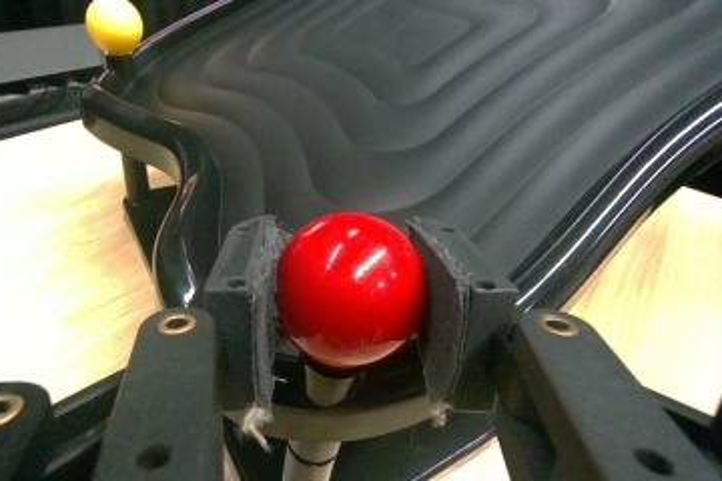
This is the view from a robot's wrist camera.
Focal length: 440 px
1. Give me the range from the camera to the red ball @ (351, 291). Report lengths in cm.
around 8.1cm
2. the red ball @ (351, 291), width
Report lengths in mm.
around 30mm
